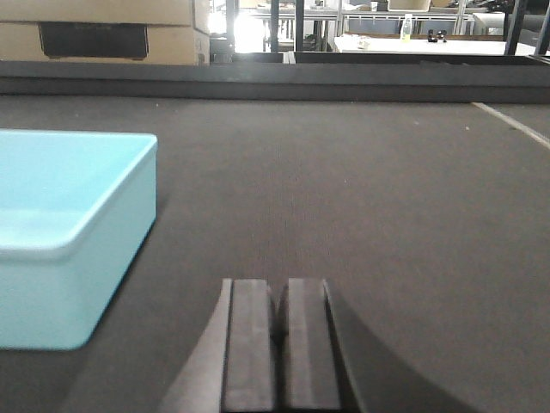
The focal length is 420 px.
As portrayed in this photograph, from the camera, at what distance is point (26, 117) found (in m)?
0.884

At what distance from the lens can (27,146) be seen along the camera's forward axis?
1.569ft

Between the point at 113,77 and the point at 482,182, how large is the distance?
33.66 inches

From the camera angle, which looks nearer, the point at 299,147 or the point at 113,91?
the point at 299,147

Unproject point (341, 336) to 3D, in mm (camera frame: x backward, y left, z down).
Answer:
(-89, -14, 30)

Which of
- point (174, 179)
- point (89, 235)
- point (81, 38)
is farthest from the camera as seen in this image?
point (81, 38)

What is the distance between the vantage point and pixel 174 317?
0.354 meters

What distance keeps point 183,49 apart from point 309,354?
3.451 feet

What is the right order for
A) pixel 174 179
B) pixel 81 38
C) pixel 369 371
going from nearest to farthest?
pixel 369 371 → pixel 174 179 → pixel 81 38

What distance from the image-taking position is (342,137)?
2.596 feet

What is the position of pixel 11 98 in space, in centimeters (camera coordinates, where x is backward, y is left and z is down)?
(-103.6, 64.2, -22.9)

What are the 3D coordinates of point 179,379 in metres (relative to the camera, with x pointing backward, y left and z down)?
(-0.078, 0.018, 0.034)

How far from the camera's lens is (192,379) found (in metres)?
0.078

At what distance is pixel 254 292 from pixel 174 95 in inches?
40.15

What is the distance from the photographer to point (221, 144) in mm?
754

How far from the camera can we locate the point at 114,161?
0.488 metres

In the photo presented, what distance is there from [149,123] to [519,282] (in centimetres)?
69.9

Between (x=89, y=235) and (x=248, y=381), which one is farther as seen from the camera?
(x=89, y=235)

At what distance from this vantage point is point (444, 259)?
43.6 centimetres

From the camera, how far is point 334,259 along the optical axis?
43.4cm

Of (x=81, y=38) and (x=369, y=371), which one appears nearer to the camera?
(x=369, y=371)

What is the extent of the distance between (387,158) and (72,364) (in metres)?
0.541

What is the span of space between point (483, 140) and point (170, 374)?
0.695 metres
